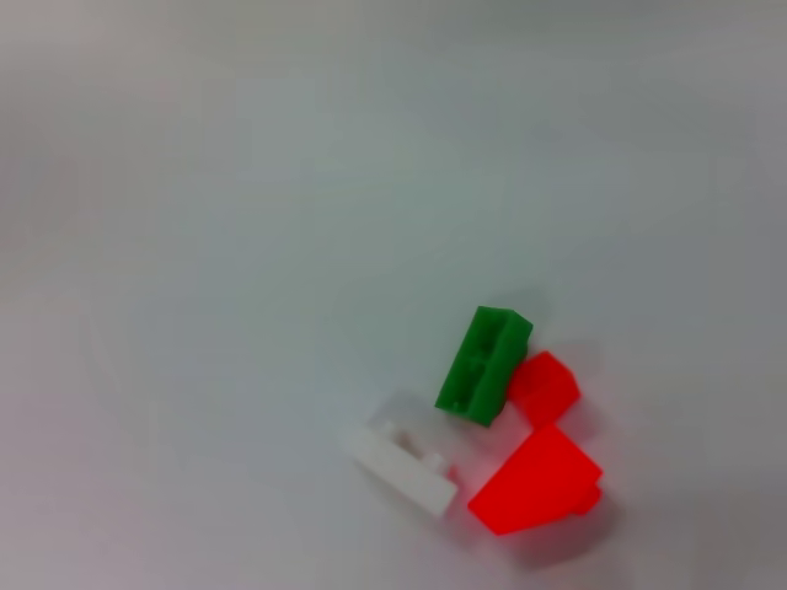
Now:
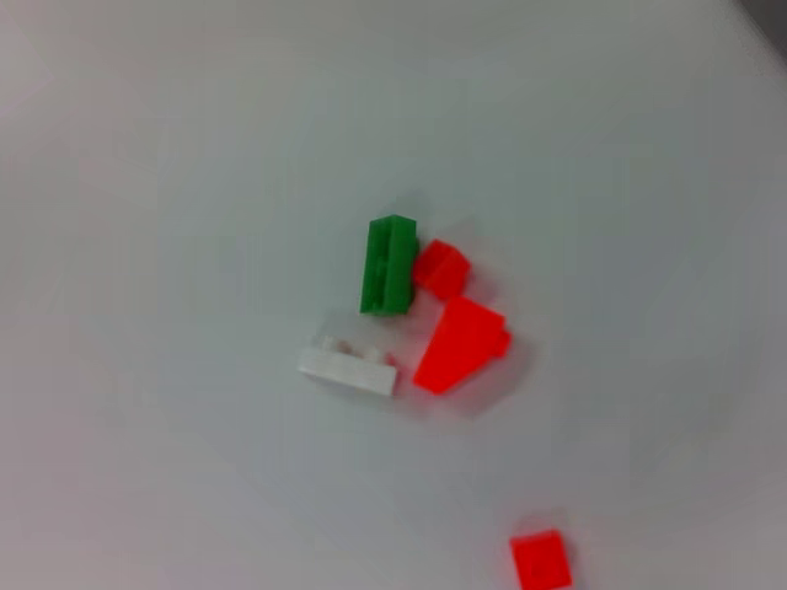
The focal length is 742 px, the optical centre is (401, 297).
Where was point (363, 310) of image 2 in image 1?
[439, 404]
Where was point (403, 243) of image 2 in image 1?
[512, 346]
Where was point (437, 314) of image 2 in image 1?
[520, 436]
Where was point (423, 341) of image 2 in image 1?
[494, 462]
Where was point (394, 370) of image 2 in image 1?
[453, 489]
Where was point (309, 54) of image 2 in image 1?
[467, 104]
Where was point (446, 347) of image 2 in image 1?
[523, 481]
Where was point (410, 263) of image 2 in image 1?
[510, 371]
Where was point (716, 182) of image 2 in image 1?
out of view
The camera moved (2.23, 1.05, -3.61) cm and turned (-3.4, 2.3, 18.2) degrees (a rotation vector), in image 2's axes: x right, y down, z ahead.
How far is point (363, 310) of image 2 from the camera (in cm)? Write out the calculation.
In image 1: (439, 404)
Lens distortion: small
With the camera's turn undone = (439, 404) rotated by (3.4, -2.3, -18.2) degrees = (434, 348)
Disparity in x = 434 − 363 = 71 px
Pixels from centre = 434 − 401 = 33 px
Depth = (focal length × move right − pixels from centre × move ahead) / disparity = (742 × 2.23 − 33 × (-3.61)) / 71 = (1654.66 − (-119.13)) / 71 = 1773.79 / 71 = 25.0 cm
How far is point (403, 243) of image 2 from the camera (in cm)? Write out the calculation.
In image 1: (512, 346)
Lens distortion: small
With the camera's turn undone = (512, 346) rotated by (3.4, -2.3, -18.2) degrees = (485, 270)
Disparity in x = 485 − 403 = 82 px
Pixels from centre = 485 − 401 = 84 px
Depth = (focal length × move right − pixels from centre × move ahead) / disparity = (742 × 2.23 − 84 × (-3.61)) / 82 = (1654.66 − (-303.24)) / 82 = 1957.9 / 82 = 23.9 cm
